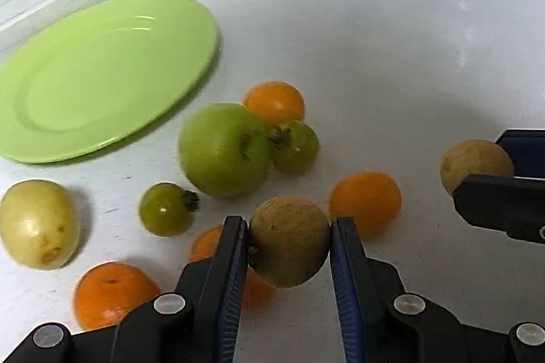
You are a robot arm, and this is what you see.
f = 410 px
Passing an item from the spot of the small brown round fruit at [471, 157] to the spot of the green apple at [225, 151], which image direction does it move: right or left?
Left

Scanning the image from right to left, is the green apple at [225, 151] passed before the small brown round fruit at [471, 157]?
No

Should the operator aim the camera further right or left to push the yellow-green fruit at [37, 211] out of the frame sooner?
Right

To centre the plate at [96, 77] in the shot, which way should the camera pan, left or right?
Left

